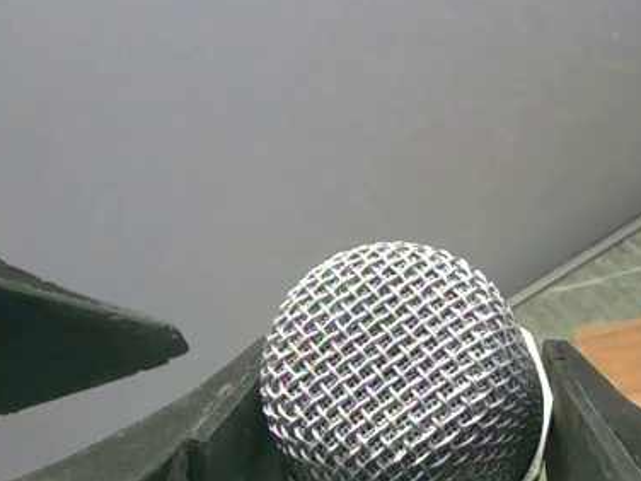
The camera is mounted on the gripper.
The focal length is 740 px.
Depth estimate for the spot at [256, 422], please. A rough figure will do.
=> ~0.12 m
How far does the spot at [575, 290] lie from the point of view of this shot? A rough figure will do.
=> ~0.70 m
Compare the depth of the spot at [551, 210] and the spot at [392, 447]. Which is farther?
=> the spot at [551, 210]
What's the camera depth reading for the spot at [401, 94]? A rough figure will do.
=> ~0.58 m
